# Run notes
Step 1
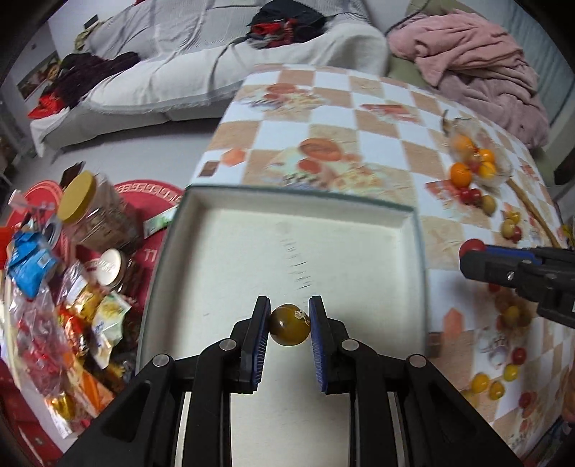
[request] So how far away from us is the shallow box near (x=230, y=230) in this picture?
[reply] 20.1 centimetres.
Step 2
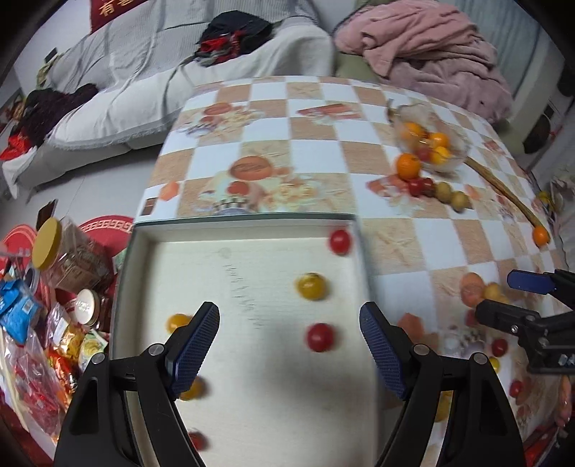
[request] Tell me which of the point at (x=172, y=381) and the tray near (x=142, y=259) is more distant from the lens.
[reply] The tray near (x=142, y=259).
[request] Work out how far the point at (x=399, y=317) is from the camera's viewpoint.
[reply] 17.9 centimetres.
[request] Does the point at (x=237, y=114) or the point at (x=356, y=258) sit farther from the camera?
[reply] The point at (x=237, y=114).
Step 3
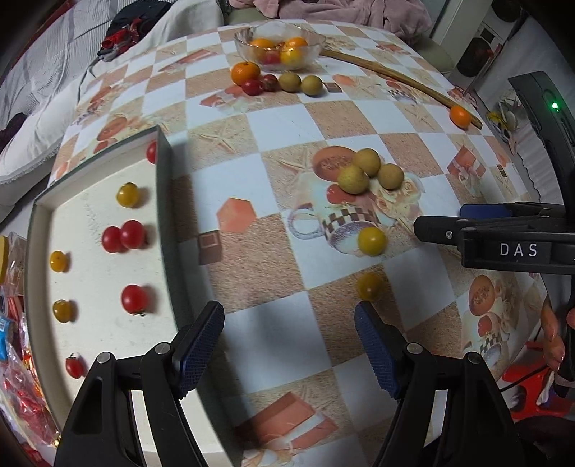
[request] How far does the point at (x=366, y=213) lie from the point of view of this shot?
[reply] 18.0 centimetres.
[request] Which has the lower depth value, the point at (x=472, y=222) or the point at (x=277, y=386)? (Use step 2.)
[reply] The point at (x=277, y=386).
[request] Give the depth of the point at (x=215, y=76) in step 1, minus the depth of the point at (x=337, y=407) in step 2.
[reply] 50.9 centimetres.
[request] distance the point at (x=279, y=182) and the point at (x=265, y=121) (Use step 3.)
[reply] 8.0 centimetres.
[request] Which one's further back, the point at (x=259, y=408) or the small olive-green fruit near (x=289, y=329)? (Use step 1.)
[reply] The point at (x=259, y=408).
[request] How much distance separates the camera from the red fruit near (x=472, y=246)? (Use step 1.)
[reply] 11.1 centimetres.
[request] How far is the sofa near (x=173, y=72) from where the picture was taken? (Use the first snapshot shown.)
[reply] 63.6 centimetres.
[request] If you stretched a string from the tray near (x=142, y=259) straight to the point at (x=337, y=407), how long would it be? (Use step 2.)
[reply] 22.5 centimetres.
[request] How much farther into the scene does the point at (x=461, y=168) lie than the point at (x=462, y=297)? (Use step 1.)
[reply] 3.7 centimetres.
